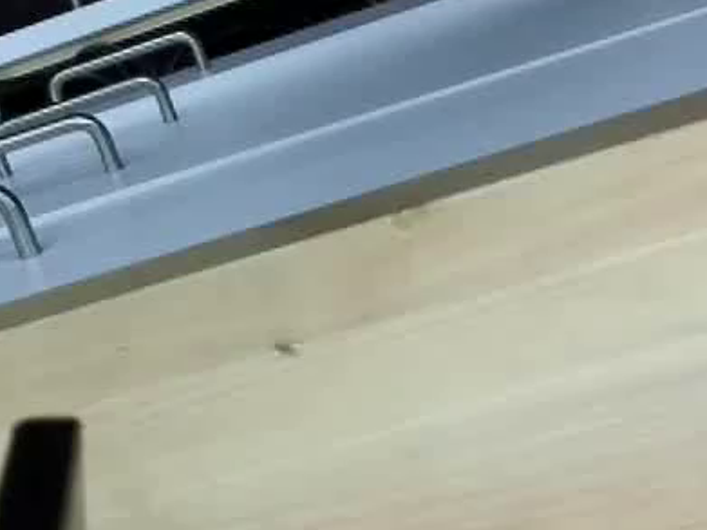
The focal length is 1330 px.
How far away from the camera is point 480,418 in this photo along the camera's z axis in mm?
336

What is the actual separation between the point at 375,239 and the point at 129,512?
0.10 metres

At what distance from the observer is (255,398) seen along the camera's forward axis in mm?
337

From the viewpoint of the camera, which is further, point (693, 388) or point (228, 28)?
point (228, 28)

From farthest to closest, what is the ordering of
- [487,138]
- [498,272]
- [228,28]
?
1. [228,28]
2. [487,138]
3. [498,272]

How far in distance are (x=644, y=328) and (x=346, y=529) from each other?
0.09 m

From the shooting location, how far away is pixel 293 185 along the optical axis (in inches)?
15.31

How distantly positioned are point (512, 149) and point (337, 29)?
0.51m

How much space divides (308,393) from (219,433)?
26mm

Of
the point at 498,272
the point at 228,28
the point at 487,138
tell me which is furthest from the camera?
the point at 228,28

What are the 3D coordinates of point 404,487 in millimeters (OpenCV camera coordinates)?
(12, 57, 341)

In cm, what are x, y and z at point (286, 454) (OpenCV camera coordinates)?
(-1.8, 4.9, 34.0)

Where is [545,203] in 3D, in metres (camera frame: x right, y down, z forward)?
(0.044, -0.014, 0.321)

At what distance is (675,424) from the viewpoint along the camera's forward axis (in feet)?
1.10

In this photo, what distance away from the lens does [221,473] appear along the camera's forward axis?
0.34 metres

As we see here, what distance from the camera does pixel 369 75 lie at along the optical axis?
677mm

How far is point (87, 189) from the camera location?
568 millimetres

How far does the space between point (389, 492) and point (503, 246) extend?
7.1 centimetres

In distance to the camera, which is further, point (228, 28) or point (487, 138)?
point (228, 28)

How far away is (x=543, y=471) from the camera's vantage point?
1.113 ft

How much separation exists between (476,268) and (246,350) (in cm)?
6.0

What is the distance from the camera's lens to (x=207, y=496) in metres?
0.34
